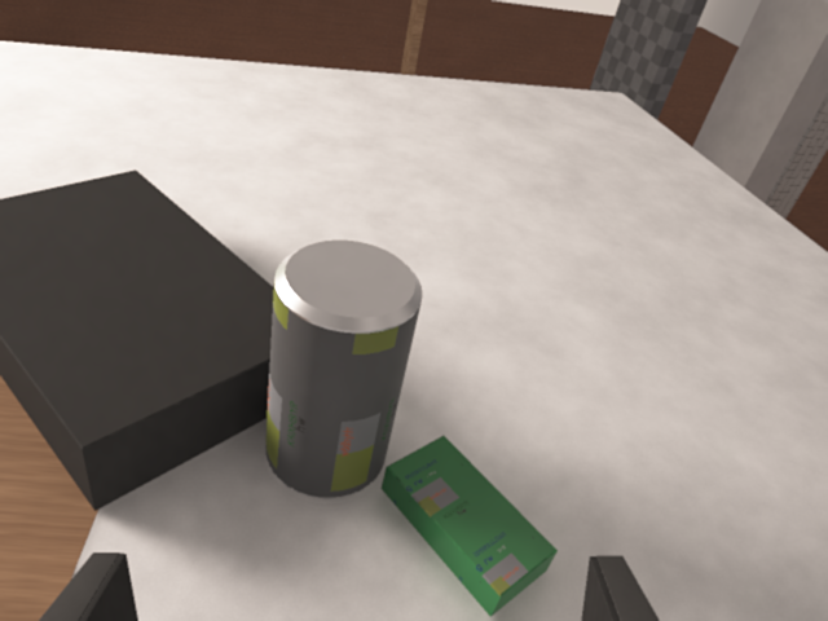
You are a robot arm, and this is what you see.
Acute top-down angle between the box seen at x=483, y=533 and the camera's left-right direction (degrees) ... 50°
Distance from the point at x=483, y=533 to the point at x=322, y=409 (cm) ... 10.1 centimetres
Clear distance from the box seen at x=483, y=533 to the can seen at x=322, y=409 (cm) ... 0.5 centimetres
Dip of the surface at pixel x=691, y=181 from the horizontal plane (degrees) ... 0°
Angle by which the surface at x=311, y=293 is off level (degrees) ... 0°
